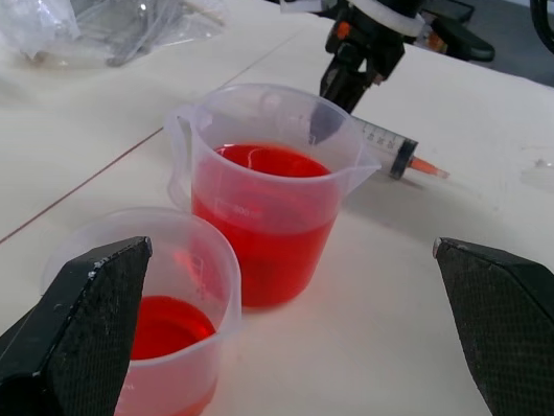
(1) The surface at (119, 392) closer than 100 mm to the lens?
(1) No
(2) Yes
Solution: 2
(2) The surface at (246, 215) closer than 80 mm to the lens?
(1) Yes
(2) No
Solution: 2
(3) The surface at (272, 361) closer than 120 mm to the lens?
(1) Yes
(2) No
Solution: 2
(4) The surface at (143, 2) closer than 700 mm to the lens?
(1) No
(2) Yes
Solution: 2
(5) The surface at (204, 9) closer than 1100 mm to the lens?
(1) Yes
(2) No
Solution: 1
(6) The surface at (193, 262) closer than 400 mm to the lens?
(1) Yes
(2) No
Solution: 1
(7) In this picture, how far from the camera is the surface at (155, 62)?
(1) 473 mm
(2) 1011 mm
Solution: 1
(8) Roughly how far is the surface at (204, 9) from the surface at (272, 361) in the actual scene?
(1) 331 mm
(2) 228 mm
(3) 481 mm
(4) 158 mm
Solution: 3
